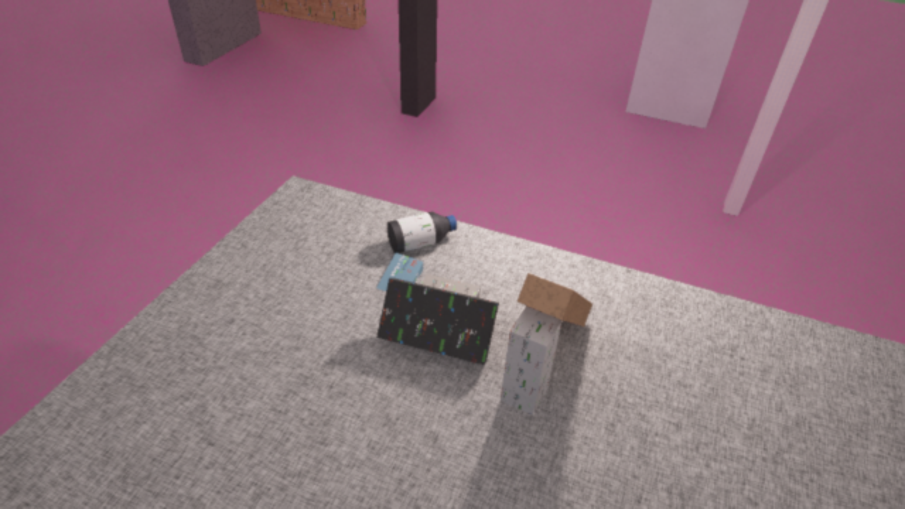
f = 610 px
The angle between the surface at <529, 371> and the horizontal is 90 deg.
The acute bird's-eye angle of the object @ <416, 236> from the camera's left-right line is 23 deg.
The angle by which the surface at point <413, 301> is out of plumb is 40 deg.
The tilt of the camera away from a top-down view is 49 deg.
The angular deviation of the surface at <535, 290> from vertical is 45 deg.
